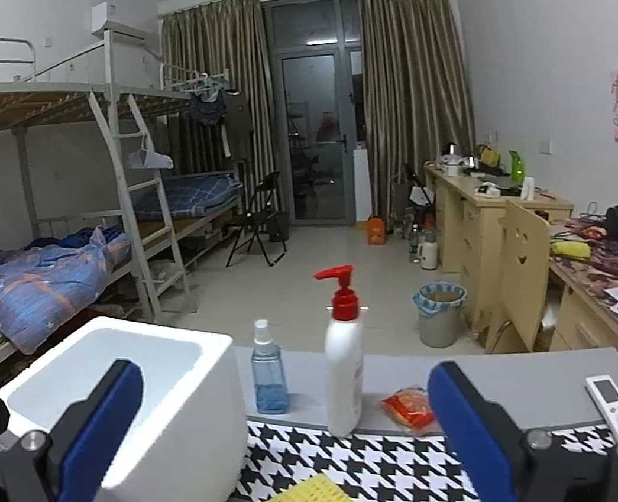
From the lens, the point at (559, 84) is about 147.5 centimetres away.
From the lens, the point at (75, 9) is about 221.9 centimetres away.
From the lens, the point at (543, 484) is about 5.1 centimetres away.
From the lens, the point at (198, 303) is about 243.1 centimetres away.
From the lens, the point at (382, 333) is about 194.4 centimetres away.
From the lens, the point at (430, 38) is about 314.0 centimetres away.
